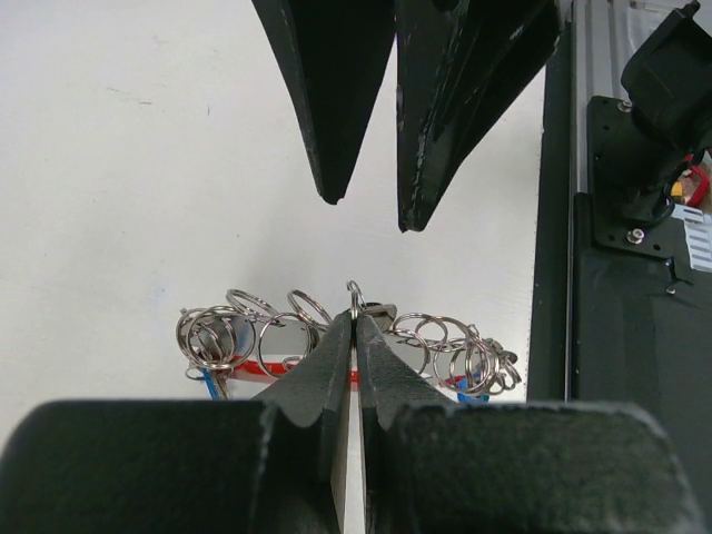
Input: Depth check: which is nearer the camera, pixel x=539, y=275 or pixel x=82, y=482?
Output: Pixel x=82, y=482.
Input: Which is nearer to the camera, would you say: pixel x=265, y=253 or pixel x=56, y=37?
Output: Pixel x=265, y=253.
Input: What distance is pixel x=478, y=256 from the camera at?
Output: Approximately 0.39m.
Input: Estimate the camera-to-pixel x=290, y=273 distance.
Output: That's 0.37m.
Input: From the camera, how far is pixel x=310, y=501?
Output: It's 0.06m away.
